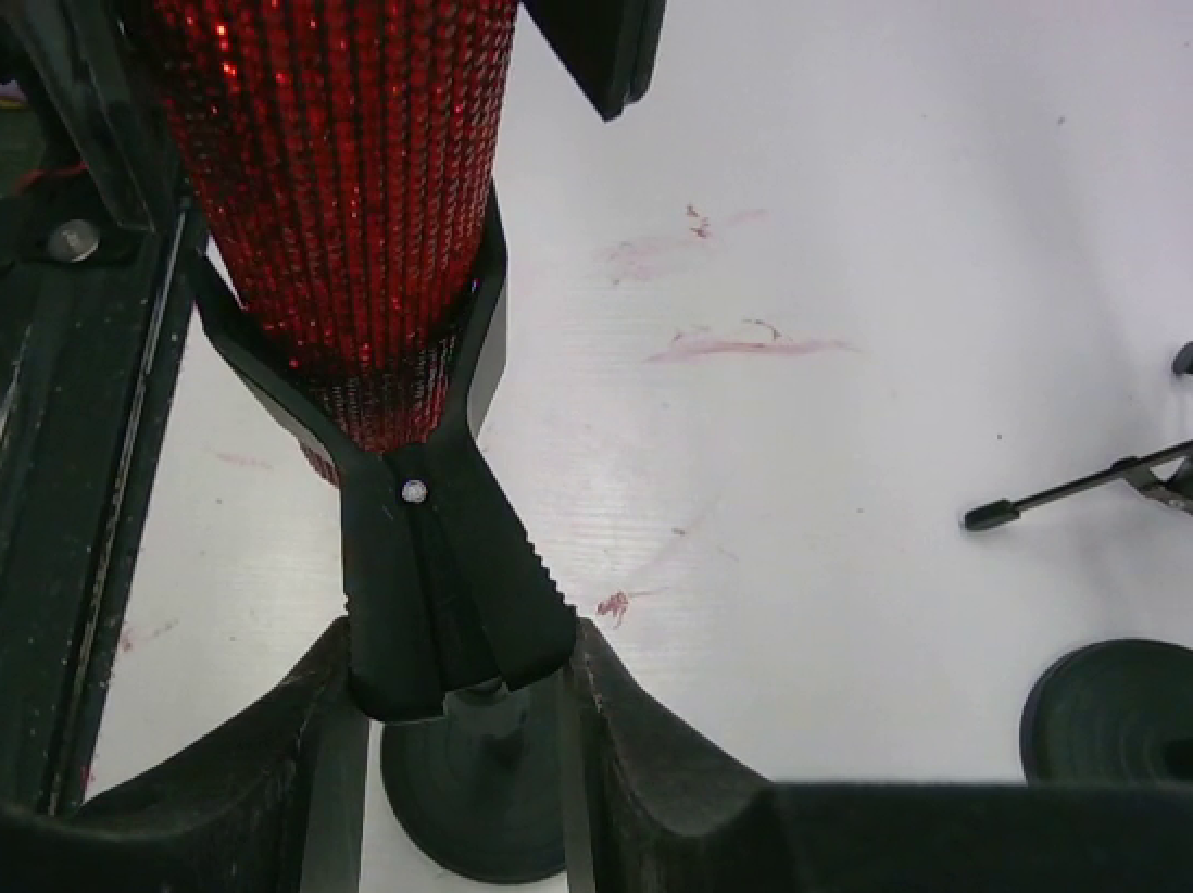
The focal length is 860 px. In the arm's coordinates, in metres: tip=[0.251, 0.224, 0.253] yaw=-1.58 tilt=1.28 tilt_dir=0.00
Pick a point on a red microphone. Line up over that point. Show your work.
Red microphone: at (346, 174)
Going straight down, the gripper lands at: (468, 638)
Offset right in the picture ≈ -0.010 m
Offset up in the picture ≈ 0.031 m
Picture right, in the arm's axes = (cos(yaw), sin(yaw)) = (cos(-1.58), sin(-1.58)) = (-0.009, -1.000)
Picture up, in the arm's axes = (-sin(yaw), cos(yaw)) = (1.000, -0.009)
Move = offset right × picture right + offset up × picture up = -0.010 × (-0.009, -1.000) + 0.031 × (1.000, -0.009) = (0.031, 0.010) m
Goal = tip + move = (0.251, 0.224) + (0.031, 0.010) = (0.282, 0.234) m
Length of the move = √(0.031² + 0.010²) = 0.033 m
Already lined up (within 0.02 m)? 0.033 ≥ 0.02, so no
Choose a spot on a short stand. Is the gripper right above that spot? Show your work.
Short stand: at (481, 826)
Going straight down, the gripper lands at: (468, 638)
Offset right in the picture ≈ -0.008 m
Offset up in the picture ≈ -0.015 m
Picture right, in the arm's axes = (cos(yaw), sin(yaw)) = (cos(-1.58), sin(-1.58)) = (-0.009, -1.000)
Picture up, in the arm's axes = (-sin(yaw), cos(yaw)) = (1.000, -0.009)
Move = offset right × picture right + offset up × picture up = -0.008 × (-0.009, -1.000) + (-0.015) × (1.000, -0.009) = (-0.015, 0.008) m
Goal = tip + move = (0.251, 0.224) + (-0.015, 0.008) = (0.236, 0.232) m
Length of the move = √((-0.015)² + 0.008²) = 0.017 m
Lined up (within 0.02 m)? 0.017 < 0.02, so yes
